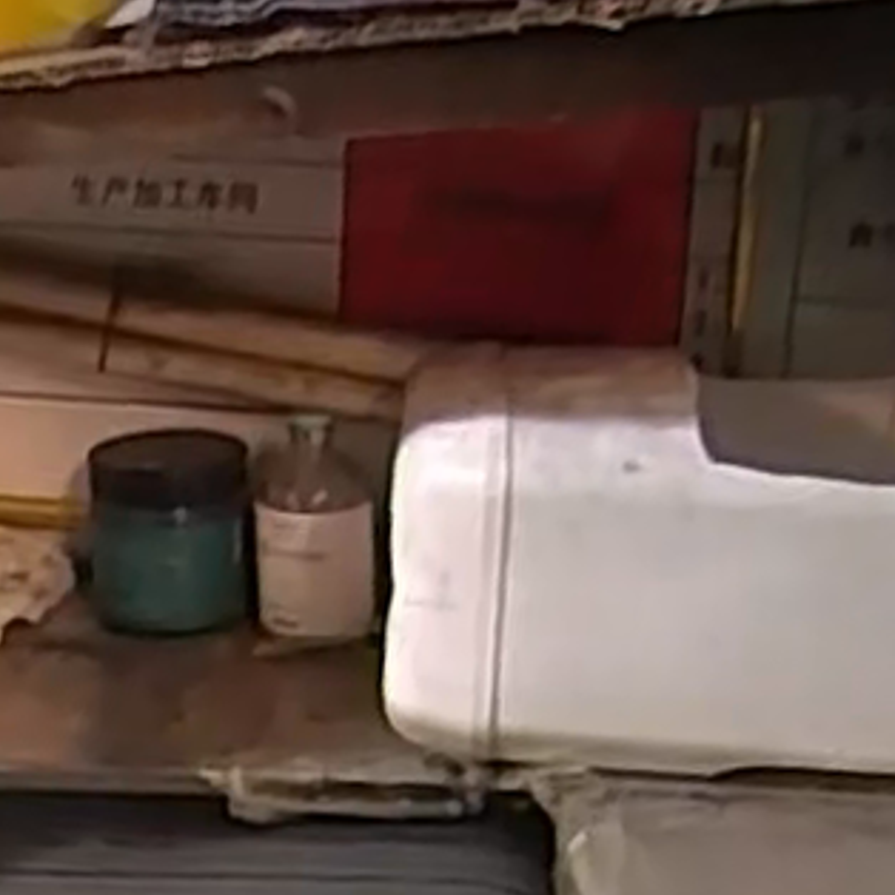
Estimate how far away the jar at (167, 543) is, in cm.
89.5
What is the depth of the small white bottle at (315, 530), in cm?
86.7
